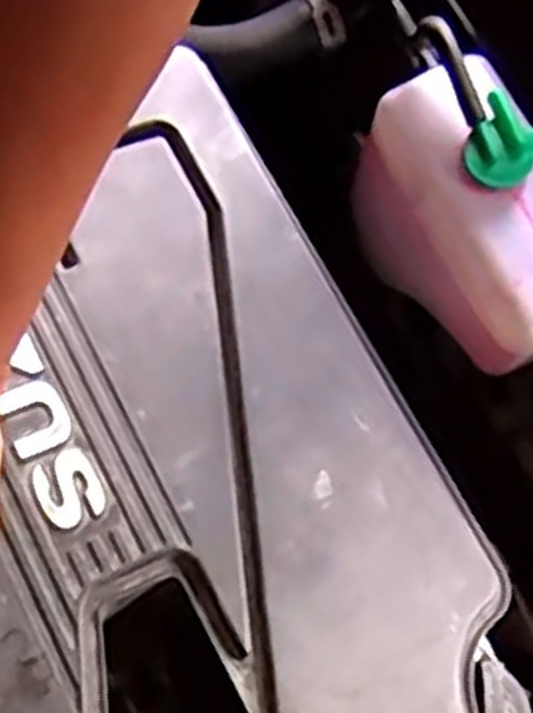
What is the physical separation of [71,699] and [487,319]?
1.132 feet

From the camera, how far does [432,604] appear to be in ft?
1.53

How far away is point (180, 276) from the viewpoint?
48.5 cm

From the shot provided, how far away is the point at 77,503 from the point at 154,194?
6.06 inches

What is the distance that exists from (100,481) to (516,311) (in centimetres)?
28.3

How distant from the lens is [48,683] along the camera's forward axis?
0.40m

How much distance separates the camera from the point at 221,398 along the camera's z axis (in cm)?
47.0

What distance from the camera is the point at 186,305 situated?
48.2 centimetres

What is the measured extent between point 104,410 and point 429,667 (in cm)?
18.1

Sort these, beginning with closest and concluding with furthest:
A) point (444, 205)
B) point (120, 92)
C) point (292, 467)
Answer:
point (120, 92)
point (292, 467)
point (444, 205)

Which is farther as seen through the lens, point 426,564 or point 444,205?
point 444,205

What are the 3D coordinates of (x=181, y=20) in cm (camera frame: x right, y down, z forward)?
(-2.7, -10.8, 33.1)

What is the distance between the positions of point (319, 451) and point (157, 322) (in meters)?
0.10

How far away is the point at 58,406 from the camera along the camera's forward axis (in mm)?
443

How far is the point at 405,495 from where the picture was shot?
48.3 cm

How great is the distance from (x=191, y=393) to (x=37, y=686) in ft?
0.48

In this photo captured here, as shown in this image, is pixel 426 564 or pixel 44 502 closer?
pixel 44 502

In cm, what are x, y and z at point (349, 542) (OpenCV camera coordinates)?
(3.7, 8.4, 46.4)

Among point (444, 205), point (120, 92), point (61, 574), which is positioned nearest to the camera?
point (120, 92)

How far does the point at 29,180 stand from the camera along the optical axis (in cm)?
34.4

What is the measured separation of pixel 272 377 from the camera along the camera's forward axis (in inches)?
18.93

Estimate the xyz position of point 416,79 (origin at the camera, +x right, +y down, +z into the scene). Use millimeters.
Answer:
(90, -167, 634)

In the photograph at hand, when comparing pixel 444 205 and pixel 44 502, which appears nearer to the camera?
pixel 44 502
